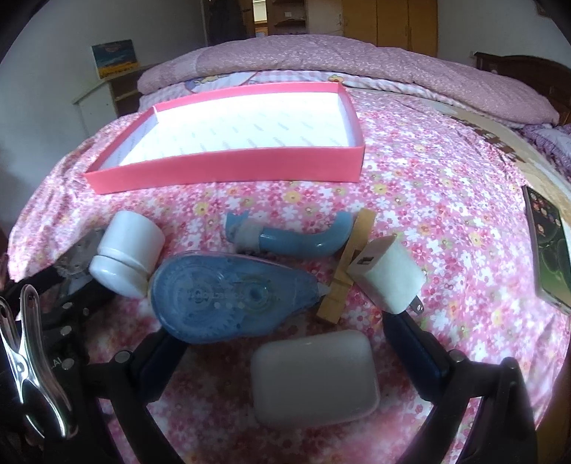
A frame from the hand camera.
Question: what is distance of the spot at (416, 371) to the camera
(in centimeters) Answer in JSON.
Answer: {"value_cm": 6.7}

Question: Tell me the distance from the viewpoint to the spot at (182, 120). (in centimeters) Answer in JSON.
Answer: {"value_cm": 27.8}

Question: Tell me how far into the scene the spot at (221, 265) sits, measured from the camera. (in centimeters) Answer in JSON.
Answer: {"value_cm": 8.7}

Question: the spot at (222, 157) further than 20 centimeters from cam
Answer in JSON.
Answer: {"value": false}

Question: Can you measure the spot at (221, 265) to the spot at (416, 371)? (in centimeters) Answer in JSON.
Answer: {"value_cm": 9.0}

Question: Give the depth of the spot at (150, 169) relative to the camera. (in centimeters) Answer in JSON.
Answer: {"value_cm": 16.7}

